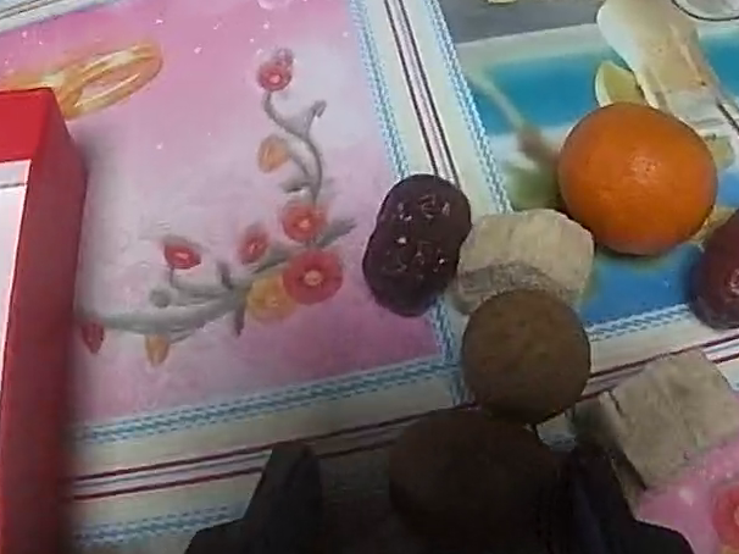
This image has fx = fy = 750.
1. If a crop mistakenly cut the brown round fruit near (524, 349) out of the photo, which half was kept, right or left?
left
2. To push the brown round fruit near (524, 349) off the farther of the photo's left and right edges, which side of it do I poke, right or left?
right
